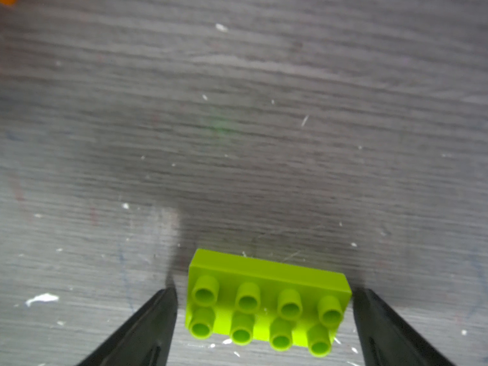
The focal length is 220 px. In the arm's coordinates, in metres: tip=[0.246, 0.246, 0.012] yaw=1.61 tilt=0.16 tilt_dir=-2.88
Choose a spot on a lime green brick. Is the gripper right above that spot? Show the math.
Lime green brick: pixel (268, 311)
Where the gripper would land: (274, 299)
Offset right in the image ≈ -0.002 m
Offset up in the image ≈ 0.005 m, after correcting for the viewing angle (in raw pixels, the point is below the landing spot)
Image right, in the arm's axes = (cos(yaw), sin(yaw)) = (cos(1.61), sin(1.61)) = (-0.039, 0.999)
Image up, in the arm's axes = (-sin(yaw), cos(yaw)) = (-0.999, -0.039)
Move = offset right × image right + offset up × image up = -0.002 × (-0.039, 0.999) + 0.005 × (-0.999, -0.039) = (-0.005, -0.002) m
Goal = tip + move = (0.246, 0.246) + (-0.005, -0.002) = (0.241, 0.244) m
Distance to move = √((-0.005)² + (-0.002)²) = 0.005 m
Lined up (within 0.02 m)? 0.005 < 0.02, so yes
